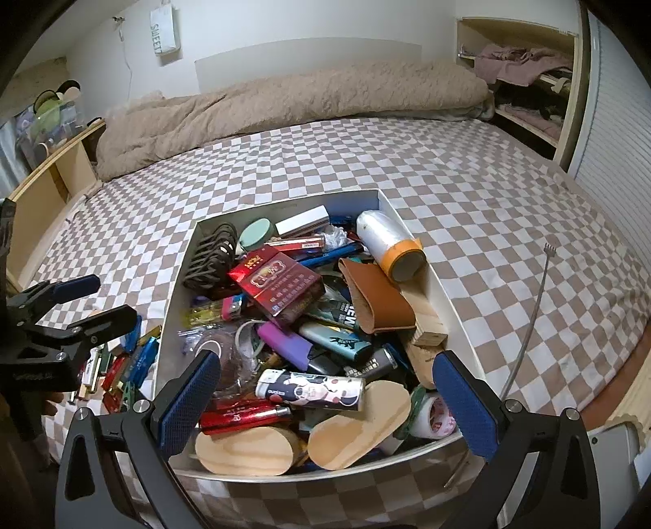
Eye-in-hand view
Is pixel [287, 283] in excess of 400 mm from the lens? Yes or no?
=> no
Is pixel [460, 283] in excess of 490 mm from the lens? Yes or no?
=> no
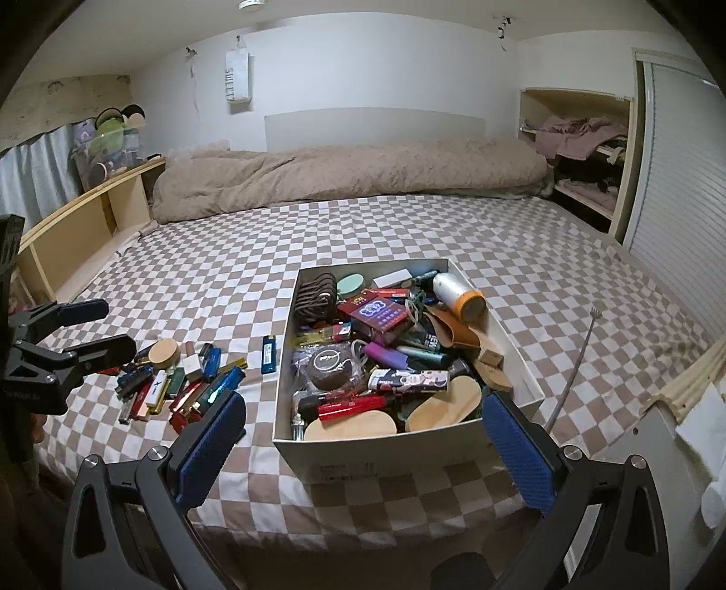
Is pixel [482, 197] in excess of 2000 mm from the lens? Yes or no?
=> no
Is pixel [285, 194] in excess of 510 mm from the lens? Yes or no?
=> yes
